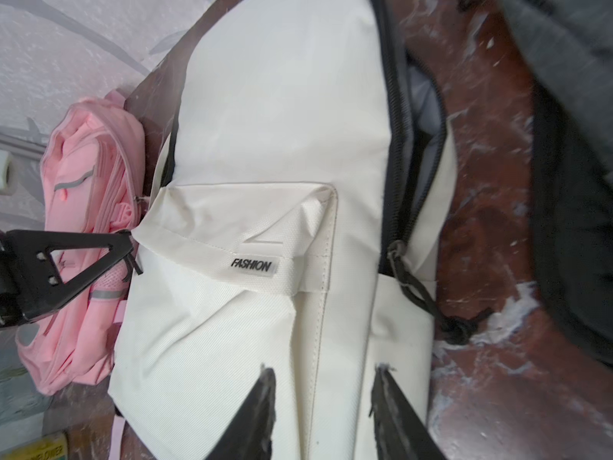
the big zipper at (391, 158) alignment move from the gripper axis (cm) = right by 4.0, then up by 5.4
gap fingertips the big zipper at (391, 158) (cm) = 11.8
